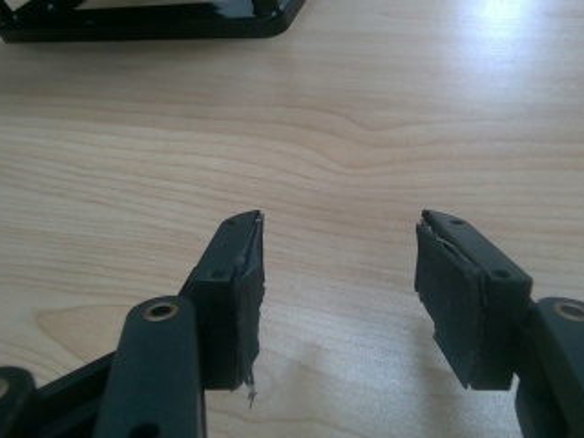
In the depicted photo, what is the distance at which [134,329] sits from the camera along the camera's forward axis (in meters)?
0.065

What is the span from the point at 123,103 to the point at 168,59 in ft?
0.157

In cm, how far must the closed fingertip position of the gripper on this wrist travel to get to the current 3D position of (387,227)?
4.4

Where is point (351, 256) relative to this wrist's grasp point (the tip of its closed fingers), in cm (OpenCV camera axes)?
(0.8, 0.7, 3.2)

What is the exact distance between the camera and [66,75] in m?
0.284

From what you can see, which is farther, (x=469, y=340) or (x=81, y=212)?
(x=81, y=212)

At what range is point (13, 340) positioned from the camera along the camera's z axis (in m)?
0.154

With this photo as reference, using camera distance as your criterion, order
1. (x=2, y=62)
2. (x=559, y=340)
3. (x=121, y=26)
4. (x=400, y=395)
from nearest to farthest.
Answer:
(x=559, y=340) < (x=400, y=395) < (x=121, y=26) < (x=2, y=62)

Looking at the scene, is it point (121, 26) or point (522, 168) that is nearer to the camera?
point (522, 168)

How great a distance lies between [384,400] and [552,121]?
0.136m

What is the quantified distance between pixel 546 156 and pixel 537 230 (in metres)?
0.038

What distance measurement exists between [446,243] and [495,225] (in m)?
0.069

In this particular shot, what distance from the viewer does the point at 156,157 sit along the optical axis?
0.670 feet

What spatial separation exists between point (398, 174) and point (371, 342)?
0.072 m

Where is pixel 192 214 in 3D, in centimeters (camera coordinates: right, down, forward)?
(-4.3, -0.2, 17.4)

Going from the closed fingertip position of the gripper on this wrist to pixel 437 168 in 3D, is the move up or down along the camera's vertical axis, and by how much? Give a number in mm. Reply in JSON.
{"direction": "up", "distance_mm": 27}

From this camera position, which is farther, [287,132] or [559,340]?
[287,132]

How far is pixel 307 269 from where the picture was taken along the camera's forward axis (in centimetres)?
14.5

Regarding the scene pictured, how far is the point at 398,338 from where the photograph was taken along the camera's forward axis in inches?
4.83

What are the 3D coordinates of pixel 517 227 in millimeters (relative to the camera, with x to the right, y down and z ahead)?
(80, 3, 137)

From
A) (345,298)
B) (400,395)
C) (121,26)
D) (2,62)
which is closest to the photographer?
(400,395)

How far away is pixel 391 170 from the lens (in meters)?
0.166

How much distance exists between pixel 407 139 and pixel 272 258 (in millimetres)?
81

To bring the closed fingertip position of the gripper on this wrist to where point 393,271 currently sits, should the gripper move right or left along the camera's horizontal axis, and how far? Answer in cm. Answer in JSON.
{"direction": "right", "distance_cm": 2.2}

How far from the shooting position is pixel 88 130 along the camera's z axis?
0.233 meters

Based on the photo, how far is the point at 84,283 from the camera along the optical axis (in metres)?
0.164

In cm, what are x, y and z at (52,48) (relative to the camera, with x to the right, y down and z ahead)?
(-19.0, -13.5, 32.0)
